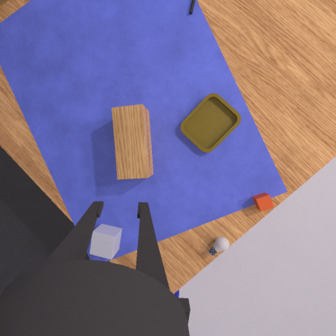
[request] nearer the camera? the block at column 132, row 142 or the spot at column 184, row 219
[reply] the block at column 132, row 142
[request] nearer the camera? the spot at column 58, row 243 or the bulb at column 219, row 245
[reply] the bulb at column 219, row 245
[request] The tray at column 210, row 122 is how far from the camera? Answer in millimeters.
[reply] The tray at column 210, row 122 sits about 405 mm away.
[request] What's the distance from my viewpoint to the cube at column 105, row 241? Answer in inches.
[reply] Roughly 15.6 in.
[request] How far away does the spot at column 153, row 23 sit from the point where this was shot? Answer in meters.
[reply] I'd say 0.403 m.
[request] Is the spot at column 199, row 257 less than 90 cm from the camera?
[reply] Yes
